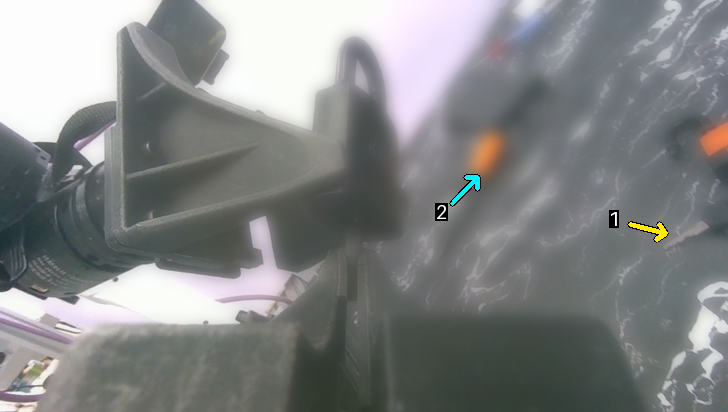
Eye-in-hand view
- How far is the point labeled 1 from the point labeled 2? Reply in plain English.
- Straight-line distance, the point labeled 1 to the point labeled 2: 234 mm.
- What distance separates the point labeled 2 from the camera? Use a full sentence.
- Measured from the camera, the point labeled 2 is 510 mm away.
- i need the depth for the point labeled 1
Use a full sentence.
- The image puts the point labeled 1 at a depth of 302 mm.
